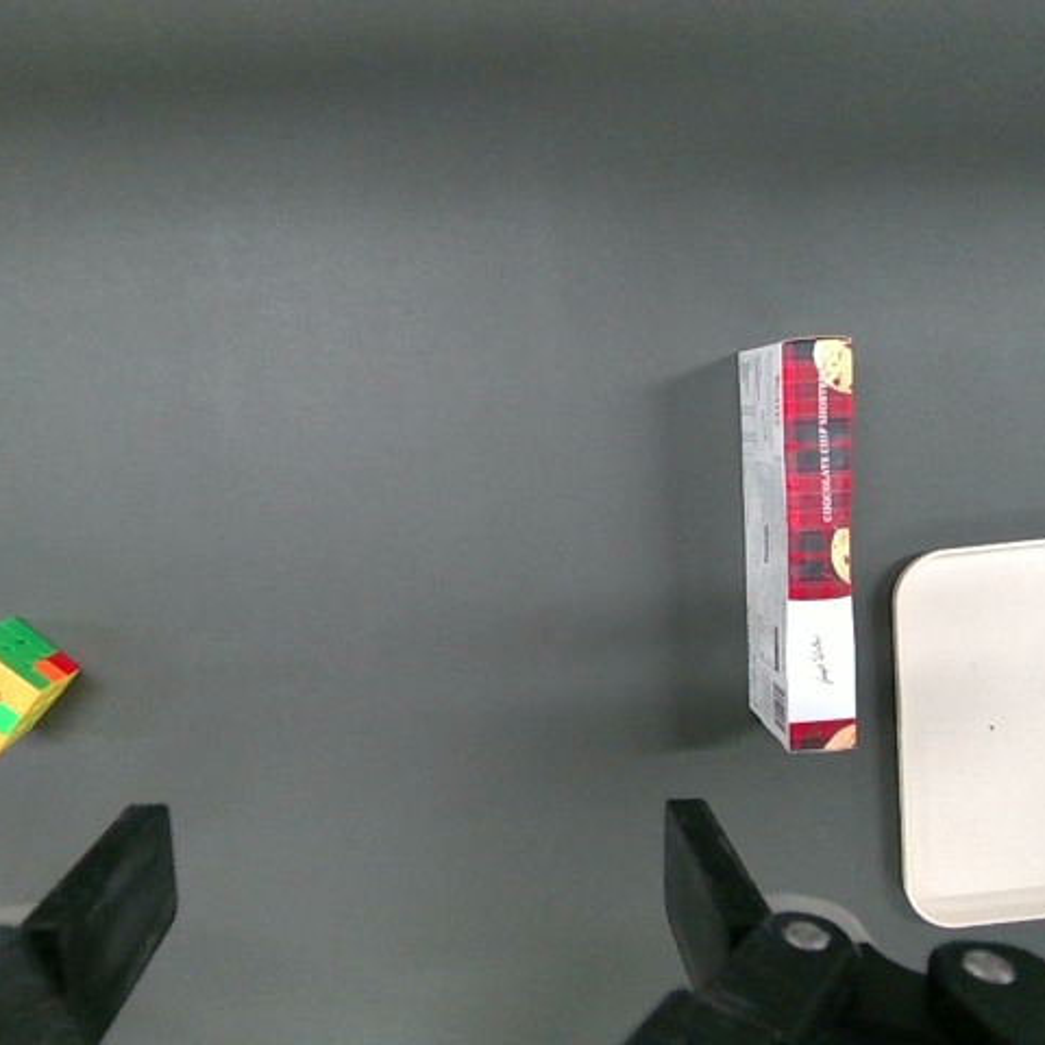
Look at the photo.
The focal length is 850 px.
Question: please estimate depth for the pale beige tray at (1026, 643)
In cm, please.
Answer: about 56.0 cm

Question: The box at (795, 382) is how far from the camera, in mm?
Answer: about 456 mm

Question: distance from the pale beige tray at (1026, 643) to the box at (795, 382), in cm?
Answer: about 27.0 cm

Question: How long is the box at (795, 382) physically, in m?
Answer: about 0.230 m

